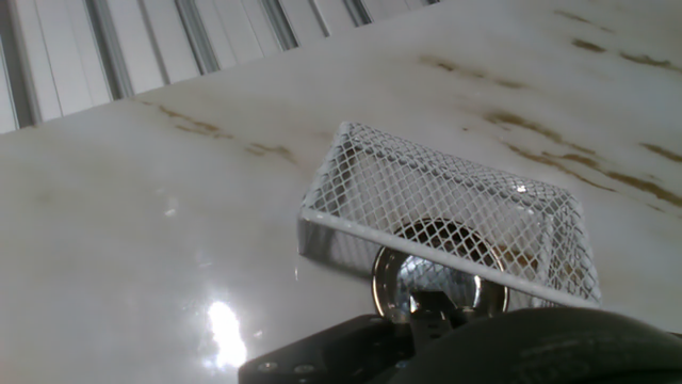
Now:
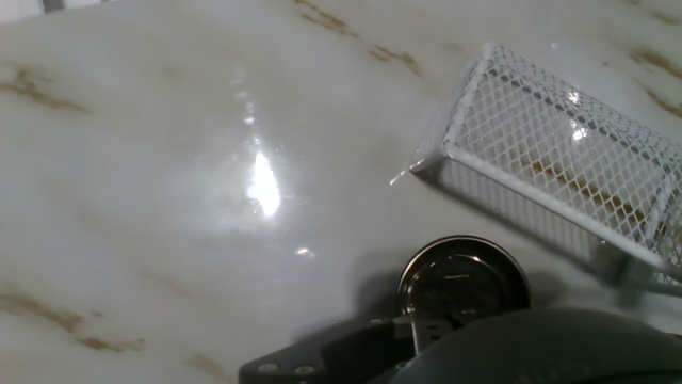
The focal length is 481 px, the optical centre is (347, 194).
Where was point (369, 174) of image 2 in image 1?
[257, 263]
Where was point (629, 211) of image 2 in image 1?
[517, 253]
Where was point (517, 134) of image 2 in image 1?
[396, 202]
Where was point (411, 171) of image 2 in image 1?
[299, 253]
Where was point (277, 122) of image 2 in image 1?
[158, 227]
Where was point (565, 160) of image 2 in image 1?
[446, 218]
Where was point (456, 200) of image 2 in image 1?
[349, 273]
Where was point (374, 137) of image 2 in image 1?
[258, 225]
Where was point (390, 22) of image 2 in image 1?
[261, 122]
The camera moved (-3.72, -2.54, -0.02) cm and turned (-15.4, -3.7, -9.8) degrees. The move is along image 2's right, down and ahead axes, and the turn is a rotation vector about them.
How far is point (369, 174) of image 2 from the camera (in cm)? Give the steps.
In image 1: (257, 263)
Lens distortion: small
With the camera's turn undone = (257, 263) rotated by (15.4, 3.7, 9.8) degrees = (289, 120)
Shift in x = 289 - 369 = -80 px
Pixels from centre = 289 - 347 = -58 px
Depth = (focal length × move right - pixels from centre × move ahead) / shift = (481 × (-3.72) - (-58) × (-0.02)) / (-80) = (-1789.32 - 1.16) / (-80) = -1790.48 / (-80) = 22.4 cm
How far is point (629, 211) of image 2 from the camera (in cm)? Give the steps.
In image 1: (517, 253)
Lens distortion: small
With the camera's turn undone = (517, 253) rotated by (15.4, 3.7, 9.8) degrees = (550, 155)
Shift in x = 550 - 629 = -79 px
Pixels from centre = 550 - 347 = 203 px
Depth = (focal length × move right - pixels from centre × move ahead) / shift = (481 × (-3.72) - 203 × (-0.02)) / (-79) = (-1789.32 - (-4.06)) / (-79) = -1785.26 / (-79) = 22.6 cm
